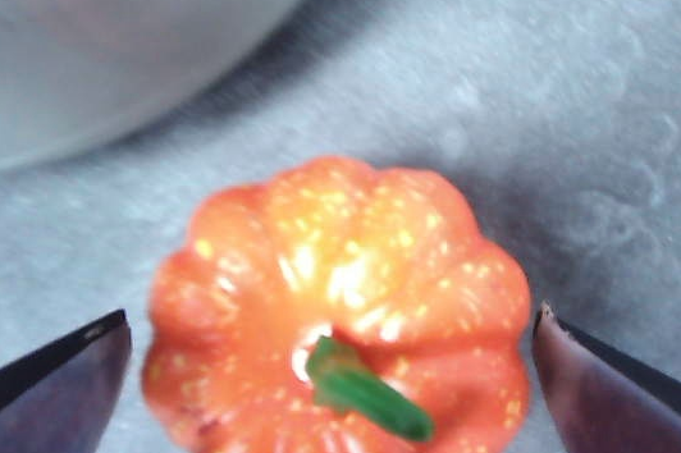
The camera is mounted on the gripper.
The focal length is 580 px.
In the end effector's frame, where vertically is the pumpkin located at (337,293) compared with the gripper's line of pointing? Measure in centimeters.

The pumpkin located at (337,293) is 2.1 cm up.

